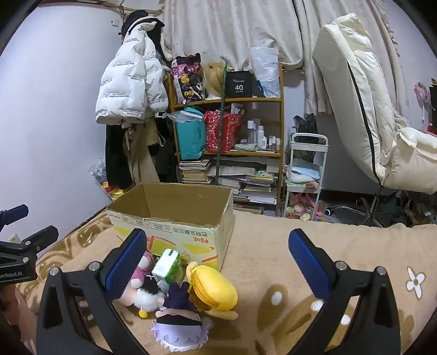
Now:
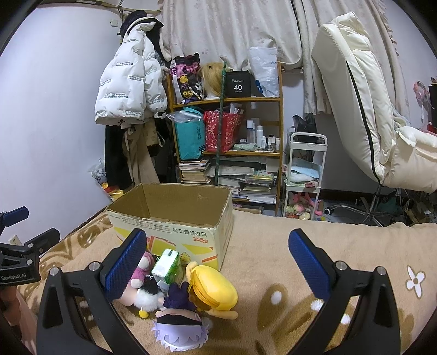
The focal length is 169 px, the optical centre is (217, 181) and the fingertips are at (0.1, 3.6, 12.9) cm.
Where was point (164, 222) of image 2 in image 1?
[164, 221]
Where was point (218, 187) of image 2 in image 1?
[219, 187]
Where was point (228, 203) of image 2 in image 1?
[228, 204]
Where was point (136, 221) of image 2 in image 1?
[136, 220]
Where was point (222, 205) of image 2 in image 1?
[222, 205]
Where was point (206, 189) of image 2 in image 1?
[206, 189]
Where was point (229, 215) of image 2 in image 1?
[230, 215]
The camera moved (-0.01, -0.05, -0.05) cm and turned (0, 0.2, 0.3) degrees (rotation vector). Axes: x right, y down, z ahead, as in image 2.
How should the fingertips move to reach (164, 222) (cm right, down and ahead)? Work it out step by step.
Match in image 1: (164, 221)
Lens distortion: small
Corrected for the turn = (164, 221) rotated by (0, -0.2, -0.3) degrees = (164, 221)
Parallax in y = 221 - 222 = -1 px, too small to triangulate
Estimated depth: about 26.1 cm
Right of the camera: about -8.8 cm
Down from the camera: about 6.7 cm
Offset = (right, down, depth) - fingertips = (-8.8, 6.7, 26.1) - (0.1, 3.6, 12.9) = (-8.9, 3.1, 13.2) cm
Would the fingertips close on that exact spot? no
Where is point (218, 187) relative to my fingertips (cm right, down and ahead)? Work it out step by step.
Match in image 1: (219, 187)
Lens distortion: small
Corrected for the turn = (219, 187) rotated by (0, -0.2, -0.3) degrees = (218, 187)
Parallax in x = 218 - 218 = 0 px, too small to triangulate
Estimated depth: about 37.7 cm
Right of the camera: about 0.2 cm
Down from the camera: about 1.5 cm
Offset = (right, down, depth) - fingertips = (0.2, 1.5, 37.7) - (0.1, 3.6, 12.9) = (0.1, -2.1, 24.8) cm
Would the fingertips close on that exact spot? no
